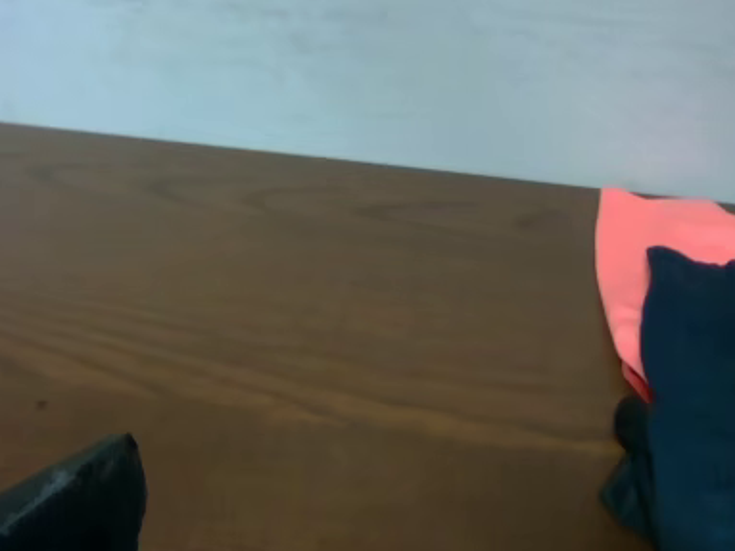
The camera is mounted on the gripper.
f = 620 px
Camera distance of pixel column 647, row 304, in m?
0.364 m.
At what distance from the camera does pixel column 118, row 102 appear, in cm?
66.6 cm.
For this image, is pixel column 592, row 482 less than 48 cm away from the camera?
Yes.
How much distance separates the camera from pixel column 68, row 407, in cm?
34.6 cm.
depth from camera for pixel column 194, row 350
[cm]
38.3 cm.
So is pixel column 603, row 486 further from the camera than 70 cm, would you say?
No.
